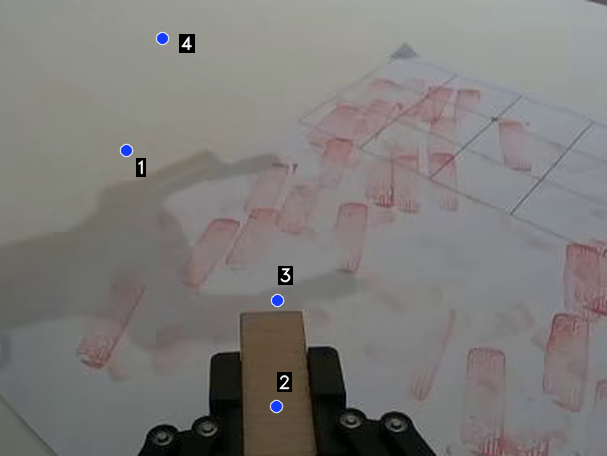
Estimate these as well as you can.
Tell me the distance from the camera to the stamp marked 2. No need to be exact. Around 155 millimetres.
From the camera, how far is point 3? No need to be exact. Around 235 millimetres.
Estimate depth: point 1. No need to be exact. 304 millimetres.
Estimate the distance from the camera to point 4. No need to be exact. Maybe 401 millimetres.
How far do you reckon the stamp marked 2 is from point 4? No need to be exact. The distance is about 308 millimetres.
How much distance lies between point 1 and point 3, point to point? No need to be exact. Close to 122 millimetres.
